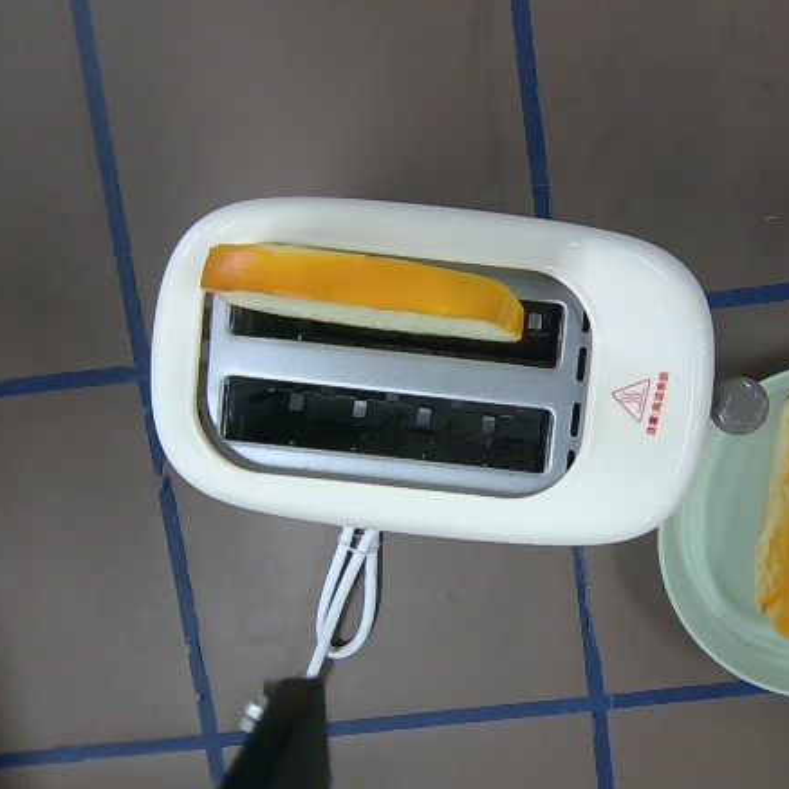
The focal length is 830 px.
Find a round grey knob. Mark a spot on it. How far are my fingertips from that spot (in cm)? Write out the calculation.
Where the fingertips would meet: pixel (576, 694), depth ≈ 16.0 cm
Round grey knob: pixel (739, 405), depth ≈ 34.5 cm
Forward = object depth - fingertip depth = 34.5 - 16.0 = 18.5 cm
Right of the fingertips ≈ 8.0 cm
Down from the fingertips ≈ -5.0 cm
Distance = √(forward² + right² + down²) = √(18.5² + 8.0² + (-5.0)²) = 20.8 cm
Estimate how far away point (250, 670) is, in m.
0.524
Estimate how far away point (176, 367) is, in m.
0.326
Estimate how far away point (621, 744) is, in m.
0.524
